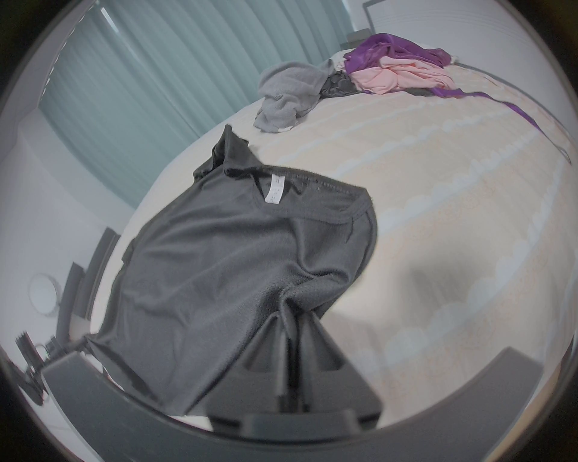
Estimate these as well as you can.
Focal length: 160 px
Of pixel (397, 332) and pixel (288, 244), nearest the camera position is pixel (397, 332).
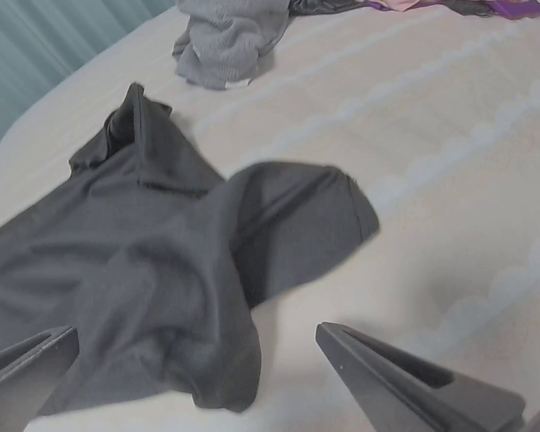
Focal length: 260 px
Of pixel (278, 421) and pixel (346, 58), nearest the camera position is pixel (278, 421).
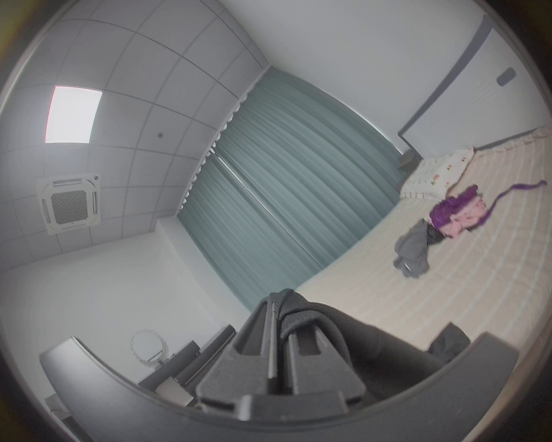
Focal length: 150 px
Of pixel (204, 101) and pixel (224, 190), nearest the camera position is pixel (204, 101).
